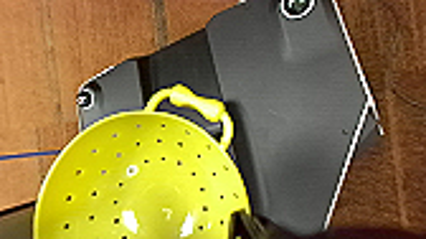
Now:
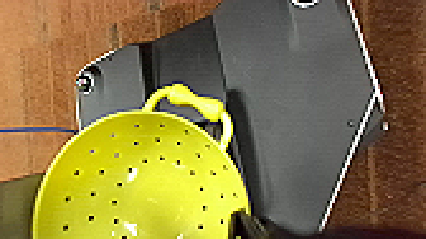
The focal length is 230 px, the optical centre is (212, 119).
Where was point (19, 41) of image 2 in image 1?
[28, 89]
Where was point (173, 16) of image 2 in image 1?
hidden
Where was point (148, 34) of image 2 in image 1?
hidden
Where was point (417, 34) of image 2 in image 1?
out of view
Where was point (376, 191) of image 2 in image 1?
out of view
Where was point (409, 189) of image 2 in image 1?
out of view
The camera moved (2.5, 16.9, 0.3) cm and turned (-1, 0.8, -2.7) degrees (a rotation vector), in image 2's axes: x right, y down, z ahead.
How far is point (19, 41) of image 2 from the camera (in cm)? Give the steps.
In image 1: (28, 89)
Lens distortion: small
Corrected for the turn = (28, 89) rotated by (1, -0.8, 2.7) degrees = (24, 76)
Parallax in y = 76 - 41 = 35 px
Pixels from centre = 76 - 119 = -43 px
Depth = (focal length * move down - pixels from centre * move ahead) / parallax = (230 * 16.9 - (-43) * 0.3) / 35 = (3887 - (-12.9)) / 35 = 3899.9 / 35 = 111.4 cm
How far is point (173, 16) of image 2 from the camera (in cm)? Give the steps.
In image 1: hidden, so can't triangulate
Depth by eye: about 79.5 cm
